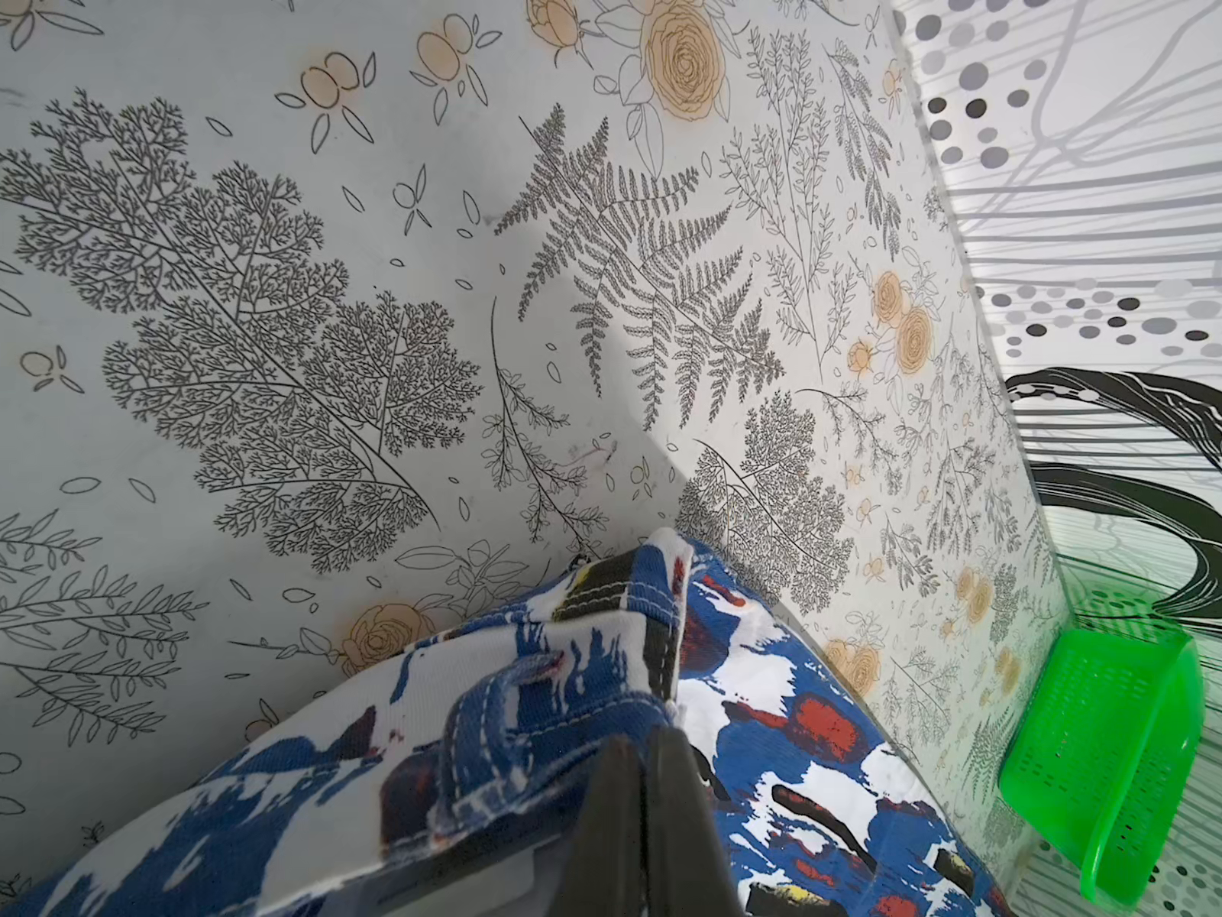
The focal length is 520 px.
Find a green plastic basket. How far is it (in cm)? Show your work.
Position in the image: (1093, 778)
Opposite edges: (1065, 855), (1142, 640)
Apparent size = sqrt((1142 - 1065)^2 + (855 - 640)^2) = 228 px
Actual size ≈ 22.4 cm
Distance = focal length * actual size / apparent size = 520 * 22.4 / 228 = 51.1 cm
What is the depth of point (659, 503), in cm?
24.8
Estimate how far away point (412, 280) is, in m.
0.17
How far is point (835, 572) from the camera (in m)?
0.34
